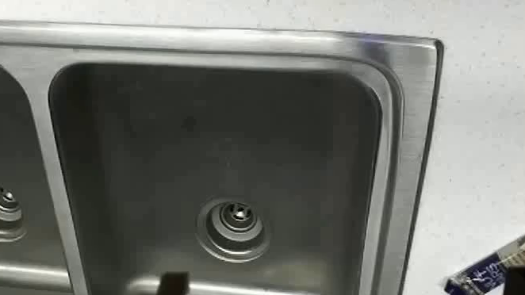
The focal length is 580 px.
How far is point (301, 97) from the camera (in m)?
0.707
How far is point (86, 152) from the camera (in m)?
0.734
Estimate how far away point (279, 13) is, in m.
0.537
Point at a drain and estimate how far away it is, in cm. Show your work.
Position in the image: (233, 234)
Edge pixels: (197, 230), (268, 230)
Size in the image = 268 - 197 = 71 px
Actual size ≈ 10.5 cm
Distance = focal length * actual size / size in the image = 580 * 10.5 / 71 = 85.8 cm
